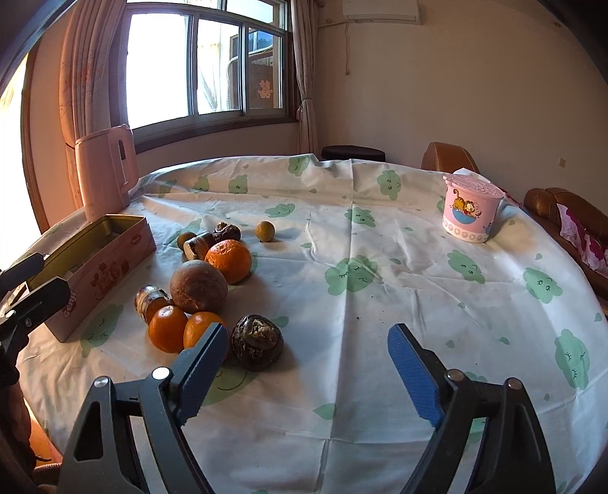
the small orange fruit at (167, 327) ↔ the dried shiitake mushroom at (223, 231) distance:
15cm
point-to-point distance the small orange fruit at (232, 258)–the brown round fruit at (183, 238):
10cm
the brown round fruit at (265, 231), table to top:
2cm
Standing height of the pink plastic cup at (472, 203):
8cm
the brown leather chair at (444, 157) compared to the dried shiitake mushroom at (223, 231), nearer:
the dried shiitake mushroom
